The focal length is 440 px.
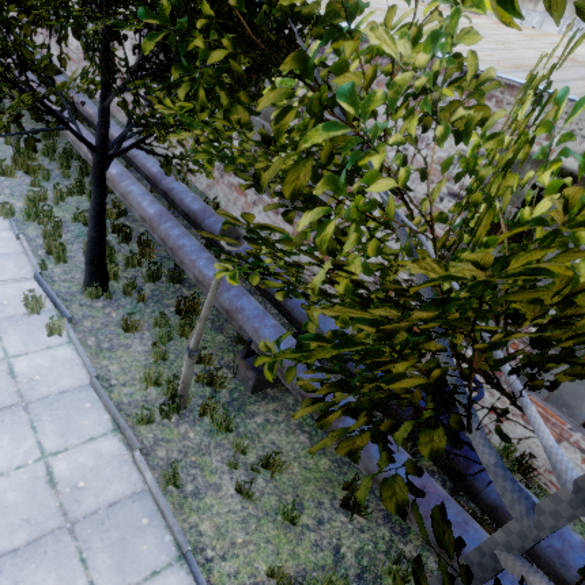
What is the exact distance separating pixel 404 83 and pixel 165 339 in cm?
647

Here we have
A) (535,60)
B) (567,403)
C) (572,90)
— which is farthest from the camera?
(567,403)

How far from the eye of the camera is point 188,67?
2.31m

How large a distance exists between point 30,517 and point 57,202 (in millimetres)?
8086

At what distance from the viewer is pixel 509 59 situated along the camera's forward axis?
25.3 feet

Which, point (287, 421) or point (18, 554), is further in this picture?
point (287, 421)

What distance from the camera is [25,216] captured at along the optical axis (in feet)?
31.8

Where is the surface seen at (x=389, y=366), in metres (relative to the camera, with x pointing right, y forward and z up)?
(0.40, 1.86, -0.32)

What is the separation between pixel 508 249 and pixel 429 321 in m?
1.25

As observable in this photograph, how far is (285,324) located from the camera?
8987 mm

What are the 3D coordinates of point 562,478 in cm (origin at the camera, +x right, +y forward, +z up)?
(143, 245, -101)

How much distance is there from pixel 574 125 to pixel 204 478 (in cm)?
674

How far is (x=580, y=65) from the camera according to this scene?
26.5 ft

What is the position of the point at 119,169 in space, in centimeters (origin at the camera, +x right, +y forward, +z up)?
(-411, 1001, 285)

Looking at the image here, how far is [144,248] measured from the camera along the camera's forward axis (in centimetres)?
943

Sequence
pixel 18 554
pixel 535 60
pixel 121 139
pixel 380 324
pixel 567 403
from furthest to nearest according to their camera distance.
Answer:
pixel 567 403 → pixel 535 60 → pixel 121 139 → pixel 18 554 → pixel 380 324

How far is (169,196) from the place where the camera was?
33.0 feet

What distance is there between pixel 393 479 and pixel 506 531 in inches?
31.9

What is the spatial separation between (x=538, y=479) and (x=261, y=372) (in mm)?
4819

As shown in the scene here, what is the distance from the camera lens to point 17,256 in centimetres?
843

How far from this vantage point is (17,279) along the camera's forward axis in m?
7.88

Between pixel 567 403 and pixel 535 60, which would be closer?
pixel 535 60

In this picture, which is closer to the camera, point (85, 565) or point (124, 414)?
point (85, 565)
